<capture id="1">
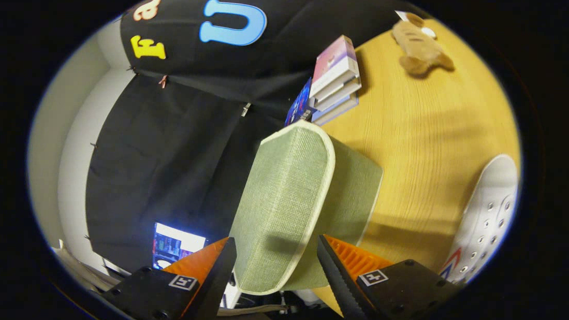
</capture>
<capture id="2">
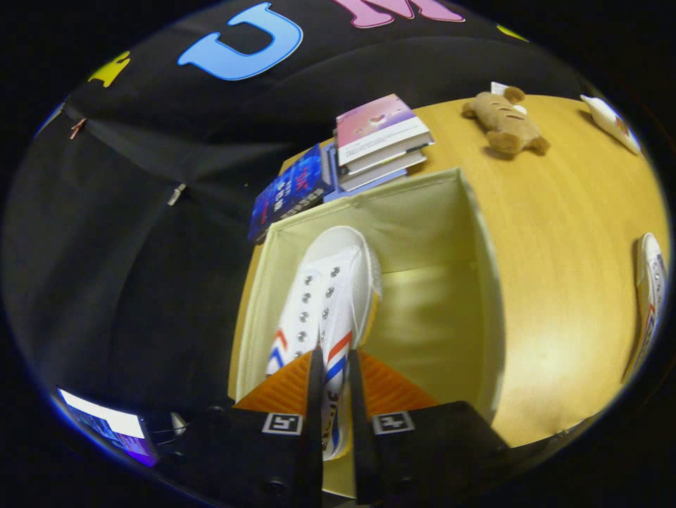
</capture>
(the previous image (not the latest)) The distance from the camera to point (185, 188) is 93.7 centimetres.
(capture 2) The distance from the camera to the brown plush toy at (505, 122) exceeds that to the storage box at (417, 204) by 6.4 centimetres.
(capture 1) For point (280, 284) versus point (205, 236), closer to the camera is point (280, 284).
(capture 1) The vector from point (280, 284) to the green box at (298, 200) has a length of 13.4 centimetres.
